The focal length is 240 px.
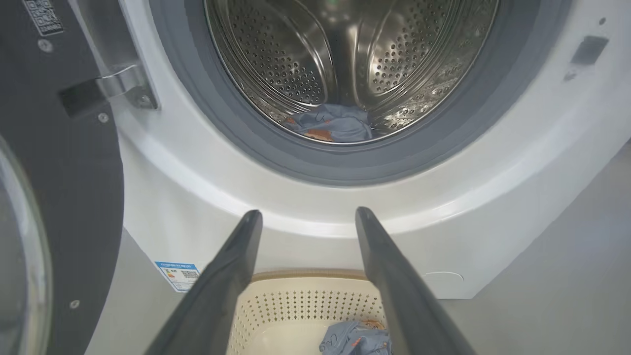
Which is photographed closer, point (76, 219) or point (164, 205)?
point (76, 219)

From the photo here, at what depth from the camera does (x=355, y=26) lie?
49.8 cm

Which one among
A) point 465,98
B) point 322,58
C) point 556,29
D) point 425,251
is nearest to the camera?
point 556,29

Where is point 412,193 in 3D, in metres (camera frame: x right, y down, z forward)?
(0.129, 0.030, 0.314)

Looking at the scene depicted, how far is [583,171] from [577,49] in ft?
0.476

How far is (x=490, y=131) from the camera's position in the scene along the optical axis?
25.3cm

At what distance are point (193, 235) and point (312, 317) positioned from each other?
0.266m

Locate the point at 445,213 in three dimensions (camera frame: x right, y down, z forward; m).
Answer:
(0.170, 0.055, 0.310)

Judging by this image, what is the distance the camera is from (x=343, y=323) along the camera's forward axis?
0.395 metres

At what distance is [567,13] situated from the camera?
0.589 feet

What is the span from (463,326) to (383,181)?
36.6 centimetres

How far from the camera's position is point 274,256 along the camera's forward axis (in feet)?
1.278

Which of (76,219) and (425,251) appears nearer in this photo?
(76,219)

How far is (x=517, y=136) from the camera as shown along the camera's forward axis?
252 millimetres

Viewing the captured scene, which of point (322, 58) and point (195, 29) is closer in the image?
point (195, 29)

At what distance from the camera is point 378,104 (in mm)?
586

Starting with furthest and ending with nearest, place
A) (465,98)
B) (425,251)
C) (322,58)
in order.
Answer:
(322,58)
(425,251)
(465,98)

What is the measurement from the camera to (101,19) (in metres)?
0.189

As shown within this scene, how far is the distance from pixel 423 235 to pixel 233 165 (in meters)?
0.276

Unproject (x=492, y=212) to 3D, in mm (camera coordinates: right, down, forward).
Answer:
(229, 54, 305)

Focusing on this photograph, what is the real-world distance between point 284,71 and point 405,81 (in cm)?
28.0

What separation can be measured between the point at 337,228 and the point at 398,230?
0.085 meters

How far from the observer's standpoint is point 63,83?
0.543 feet
